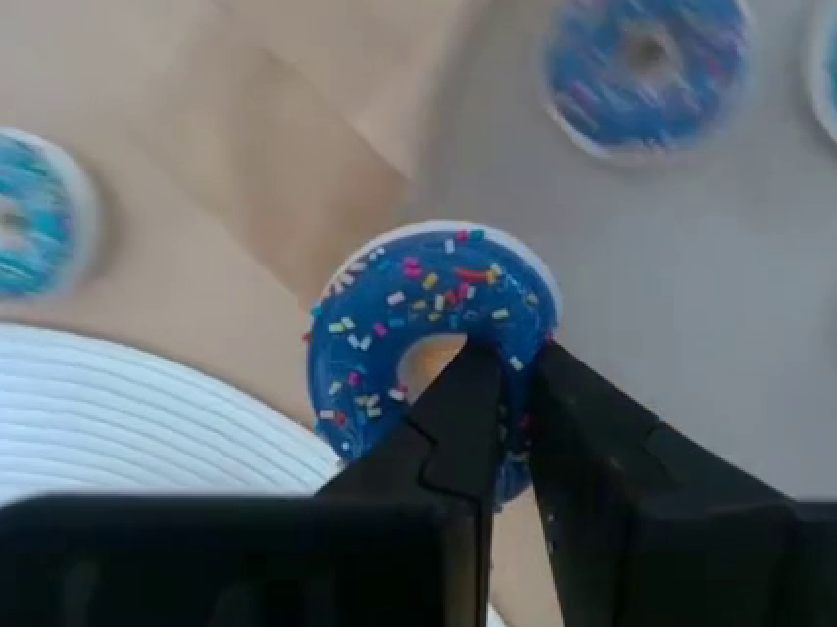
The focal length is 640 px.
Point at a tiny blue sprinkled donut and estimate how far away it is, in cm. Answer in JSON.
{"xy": [8, 204], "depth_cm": 17.7}
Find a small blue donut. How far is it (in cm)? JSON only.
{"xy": [443, 277], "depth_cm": 10.3}
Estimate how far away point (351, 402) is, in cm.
10.8
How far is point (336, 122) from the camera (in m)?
0.18
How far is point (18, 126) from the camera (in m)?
0.18
